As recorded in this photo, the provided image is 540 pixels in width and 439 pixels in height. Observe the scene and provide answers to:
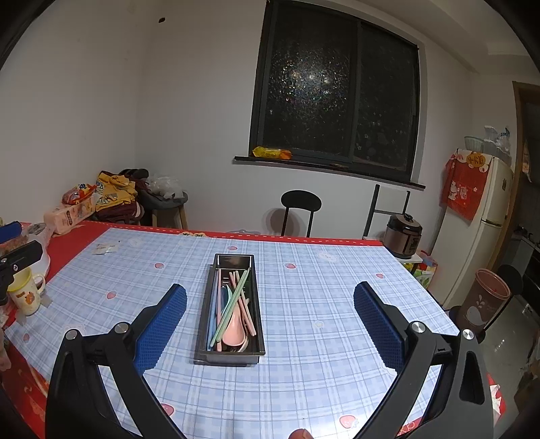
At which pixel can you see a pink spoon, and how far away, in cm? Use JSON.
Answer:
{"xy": [234, 329], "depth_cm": 32.1}

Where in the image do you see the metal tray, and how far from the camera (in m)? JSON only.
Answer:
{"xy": [233, 354], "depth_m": 0.256}

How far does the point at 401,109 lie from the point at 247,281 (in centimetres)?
183.7

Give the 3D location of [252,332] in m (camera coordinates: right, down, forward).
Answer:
(-0.026, 0.169, 0.293)

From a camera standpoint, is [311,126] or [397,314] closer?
[397,314]

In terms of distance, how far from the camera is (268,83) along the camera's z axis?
1214mm

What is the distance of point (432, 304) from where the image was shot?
15.77 inches

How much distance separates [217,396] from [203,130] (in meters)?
1.378

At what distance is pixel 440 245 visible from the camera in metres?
1.417

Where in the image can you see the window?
[337,88]

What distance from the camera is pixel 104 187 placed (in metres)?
0.856

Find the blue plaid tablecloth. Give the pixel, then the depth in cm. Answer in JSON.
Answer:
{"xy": [321, 287], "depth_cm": 48.3}

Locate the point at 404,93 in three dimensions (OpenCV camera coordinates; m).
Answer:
(1.168, -1.134, 1.241)

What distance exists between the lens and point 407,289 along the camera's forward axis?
0.469 meters

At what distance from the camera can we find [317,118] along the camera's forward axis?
52.82 inches

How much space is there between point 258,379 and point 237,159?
1242mm

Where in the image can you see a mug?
(25,293)

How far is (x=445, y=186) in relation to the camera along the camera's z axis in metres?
1.382

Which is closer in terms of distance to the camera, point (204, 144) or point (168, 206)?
point (168, 206)

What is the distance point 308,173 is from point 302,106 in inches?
19.56

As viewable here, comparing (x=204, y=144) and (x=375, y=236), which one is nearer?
(x=204, y=144)

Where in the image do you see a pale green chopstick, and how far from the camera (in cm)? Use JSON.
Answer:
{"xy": [231, 304], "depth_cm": 36.8}

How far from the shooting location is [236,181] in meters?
1.366
